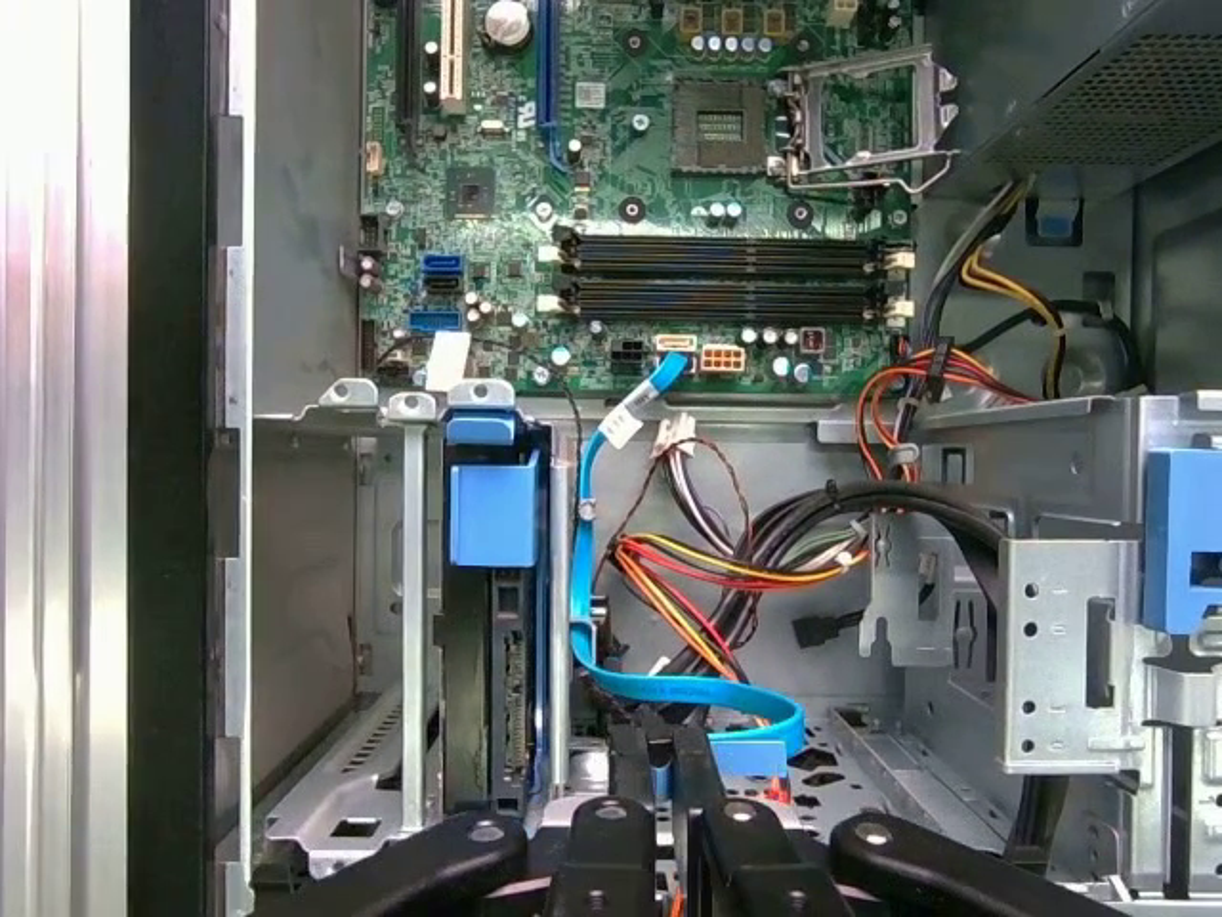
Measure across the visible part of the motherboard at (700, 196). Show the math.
Actual span ≈ 24.2 cm
Edge pixels: (363, 191), (910, 200)
Apparent span = √((910 - 363)² + (200 - 191)²) = 547 px
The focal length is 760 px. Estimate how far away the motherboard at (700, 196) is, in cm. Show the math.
Depth = focal length · actual span / apparent span = 760 · 24.2 / 547 = 33.6 cm
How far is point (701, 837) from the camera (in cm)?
11.2
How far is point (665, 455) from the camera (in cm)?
33.1
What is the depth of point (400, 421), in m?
0.196
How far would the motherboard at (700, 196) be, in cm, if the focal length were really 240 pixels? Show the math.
Depth = focal length · actual span / apparent span = 240 · 24.2 / 547 = 10.6 cm
